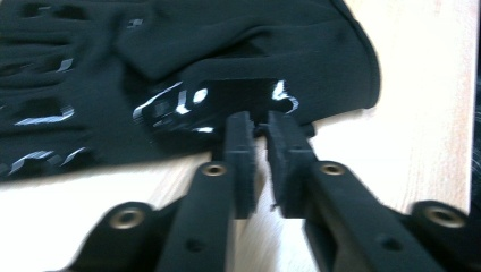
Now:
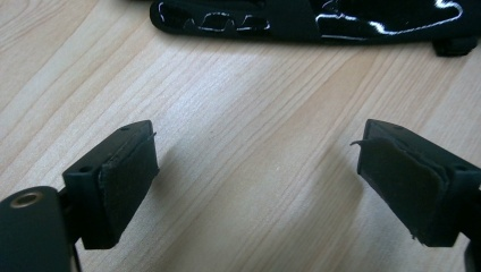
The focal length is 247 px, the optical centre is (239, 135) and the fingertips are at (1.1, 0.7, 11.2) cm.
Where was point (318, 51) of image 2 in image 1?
[167, 165]
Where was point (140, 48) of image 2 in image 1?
out of view
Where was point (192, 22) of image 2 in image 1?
[5, 167]
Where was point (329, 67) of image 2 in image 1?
[184, 176]
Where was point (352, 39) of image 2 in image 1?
[200, 144]
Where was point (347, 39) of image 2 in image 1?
[195, 145]
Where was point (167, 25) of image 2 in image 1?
out of view
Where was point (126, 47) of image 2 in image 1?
out of view
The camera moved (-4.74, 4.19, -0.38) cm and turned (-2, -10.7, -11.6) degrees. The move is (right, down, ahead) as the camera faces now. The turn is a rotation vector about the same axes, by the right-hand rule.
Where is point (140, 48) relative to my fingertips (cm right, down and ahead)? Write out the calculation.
In image 1: out of view, so can't triangulate
Depth: about 12.0 cm
Right of the camera = (x - centre x) * depth / focal length = (140 - 239) * 12.0 / 247 = -4.8 cm
Down from the camera = (y - centre y) * depth / focal length = (48 - 135) * 12.0 / 247 = -4.2 cm
From the fingertips = (right, down, depth) - fingertips = (-4.8, -4.2, 12.0) - (1.1, 0.7, 11.2) = (-5.9, -4.9, 0.8) cm
Is that point where the fingertips would close? no
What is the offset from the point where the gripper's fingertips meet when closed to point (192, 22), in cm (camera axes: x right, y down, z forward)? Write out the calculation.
In image 1: (5, 167)
Lens distortion: small
Without the rotation = (5, 167) rotated by (2, 10.7, 11.6) degrees = (79, 118)
Disparity in x = 79 - 192 = -113 px
Pixels from centre = 79 - 239 = -160 px
Depth = (focal length * move right - pixels from centre * move ahead) / disparity = (247 * (-4.74) - (-160) * (-0.38)) / (-113) = (-1170.78 - 60.8) / (-113) = -1231.58 / (-113) = 10.9 cm
Right of the camera = (x - centre x) * depth / focal length = (192 - 239) * 10.9 / 247 = -2.1 cm
Down from the camera = (y - centre y) * depth / focal length = (22 - 135) * 10.9 / 247 = -5.0 cm
From the fingertips = (right, down, depth) - fingertips = (-2.1, -5.0, 10.9) - (1.1, 0.7, 11.2) = (-3.2, -5.7, -0.3) cm
Is that point where the fingertips would close? no
